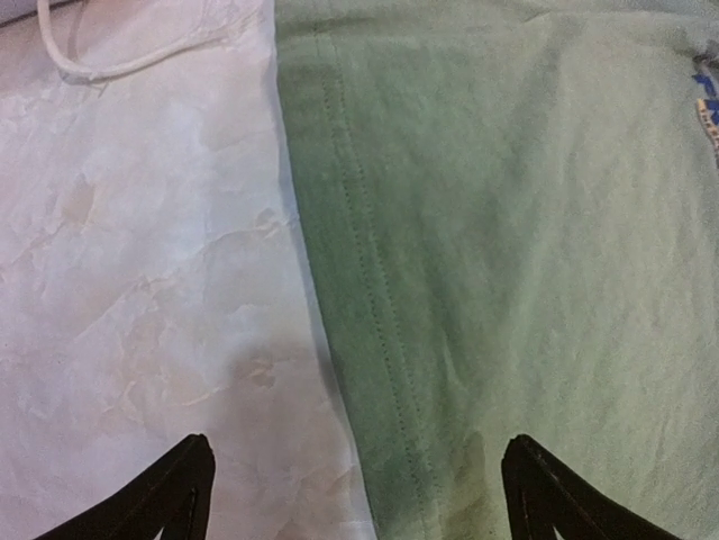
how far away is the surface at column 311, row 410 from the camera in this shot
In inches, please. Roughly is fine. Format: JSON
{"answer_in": 5}
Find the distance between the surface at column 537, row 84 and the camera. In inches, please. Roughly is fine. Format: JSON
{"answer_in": 6}
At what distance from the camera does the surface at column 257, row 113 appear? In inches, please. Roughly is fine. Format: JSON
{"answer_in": 5}
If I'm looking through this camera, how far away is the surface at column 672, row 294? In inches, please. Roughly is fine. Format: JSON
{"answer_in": 5}
